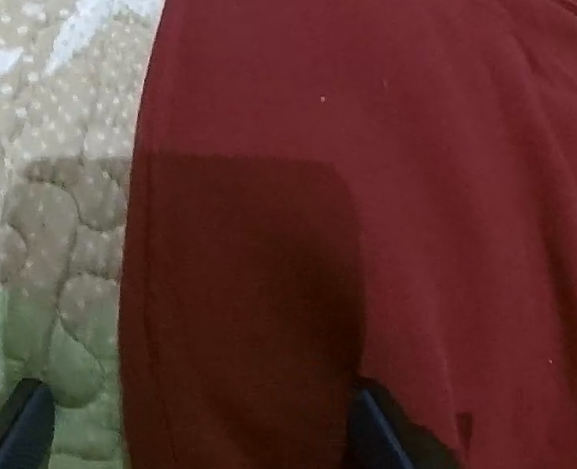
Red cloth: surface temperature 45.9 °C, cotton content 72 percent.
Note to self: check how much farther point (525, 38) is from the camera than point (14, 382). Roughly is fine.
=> ~0.15m
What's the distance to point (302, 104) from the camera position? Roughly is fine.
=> ~0.15m
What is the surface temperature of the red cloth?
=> 45.9 °C
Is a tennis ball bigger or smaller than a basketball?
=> A tennis ball is smaller than a basketball.
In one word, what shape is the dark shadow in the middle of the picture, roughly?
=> Rectangular
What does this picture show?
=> A dark red piece of fabric, possibly a garment, lies on a quilted, patterned cover, with a shadow falling across it and two dark gripper tips at the bottom edge.
